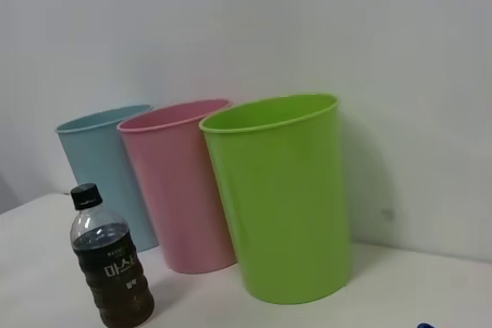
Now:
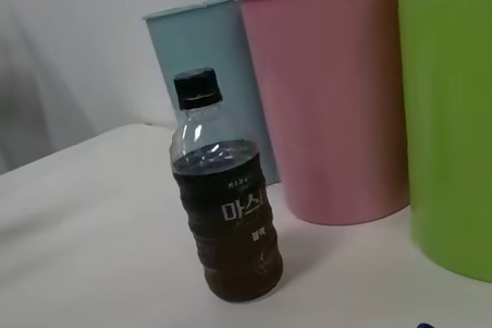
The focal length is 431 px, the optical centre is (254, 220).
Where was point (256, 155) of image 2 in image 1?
[127, 233]
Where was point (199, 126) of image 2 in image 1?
[88, 219]
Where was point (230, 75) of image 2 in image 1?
[120, 171]
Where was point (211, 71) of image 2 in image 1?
[94, 186]
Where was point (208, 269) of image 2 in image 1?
[100, 310]
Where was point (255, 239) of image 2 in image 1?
[129, 287]
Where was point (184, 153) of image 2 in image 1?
[79, 235]
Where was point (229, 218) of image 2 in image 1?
[110, 275]
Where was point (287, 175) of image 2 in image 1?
[162, 241]
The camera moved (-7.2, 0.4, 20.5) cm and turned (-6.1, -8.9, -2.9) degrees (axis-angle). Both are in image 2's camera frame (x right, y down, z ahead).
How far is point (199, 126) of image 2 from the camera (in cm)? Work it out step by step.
Match in image 1: (88, 219)
Lens distortion: small
Without the rotation = (88, 219) rotated by (6.1, 8.9, 2.9) degrees = (162, 168)
Shift in y = 168 - 126 = 42 px
Pixels from centre = 168 - 220 = -52 px
Depth = (focal length * move down - pixels from centre * move ahead) / shift = (431 * 0.4 - (-52) * 20.5) / 42 = (172.4 - (-1066)) / 42 = 1238.4 / 42 = 29.5 cm
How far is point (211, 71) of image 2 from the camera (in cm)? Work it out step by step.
Match in image 1: (94, 186)
Lens distortion: small
Without the rotation = (94, 186) rotated by (6.1, 8.9, 2.9) degrees = (168, 135)
Shift in y = 135 - 71 = 64 px
Pixels from centre = 135 - 220 = -85 px
Depth = (focal length * move down - pixels from centre * move ahead) / shift = (431 * 0.4 - (-85) * 20.5) / 64 = (172.4 - (-1742.5)) / 64 = 1914.9 / 64 = 29.9 cm
